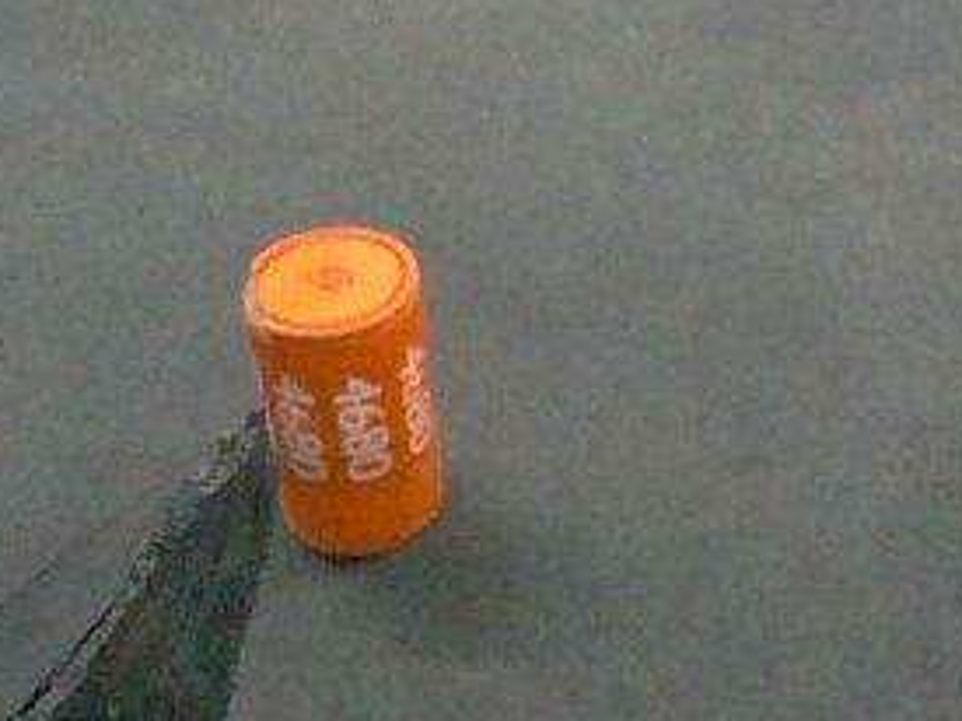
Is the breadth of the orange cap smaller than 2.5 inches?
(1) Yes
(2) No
1
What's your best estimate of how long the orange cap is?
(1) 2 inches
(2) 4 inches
2
